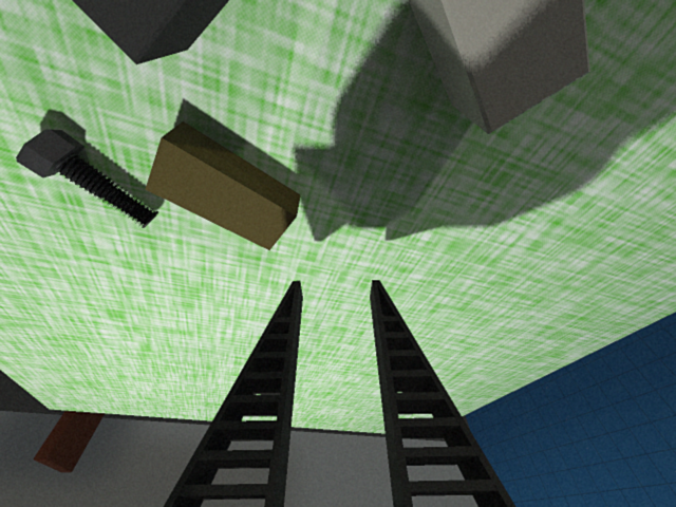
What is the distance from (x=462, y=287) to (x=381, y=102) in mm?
143

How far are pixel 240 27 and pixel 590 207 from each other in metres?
0.19

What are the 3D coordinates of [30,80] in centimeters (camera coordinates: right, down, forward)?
(-12.2, -6.8, 10.4)

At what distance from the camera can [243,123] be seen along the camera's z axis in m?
0.12

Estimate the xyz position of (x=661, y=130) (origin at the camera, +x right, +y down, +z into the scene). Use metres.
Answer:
(0.148, -0.056, 0.121)

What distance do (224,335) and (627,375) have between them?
484 mm

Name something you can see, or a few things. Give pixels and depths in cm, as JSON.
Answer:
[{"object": "bolt", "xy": [64, 160], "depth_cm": 11.3}, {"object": "block", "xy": [221, 187], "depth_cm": 11.5}]

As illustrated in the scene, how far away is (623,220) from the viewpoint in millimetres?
155

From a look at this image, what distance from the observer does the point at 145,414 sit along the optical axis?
0.38m

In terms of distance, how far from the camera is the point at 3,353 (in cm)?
25.2

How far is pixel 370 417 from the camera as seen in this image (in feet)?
1.34

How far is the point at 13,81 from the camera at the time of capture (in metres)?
0.10

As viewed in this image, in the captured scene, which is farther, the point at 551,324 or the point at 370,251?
the point at 551,324

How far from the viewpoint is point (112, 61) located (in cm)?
10.0

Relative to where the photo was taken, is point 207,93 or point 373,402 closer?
point 207,93

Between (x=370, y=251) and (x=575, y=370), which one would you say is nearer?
(x=370, y=251)

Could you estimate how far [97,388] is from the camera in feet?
1.03

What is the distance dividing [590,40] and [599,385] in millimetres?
449
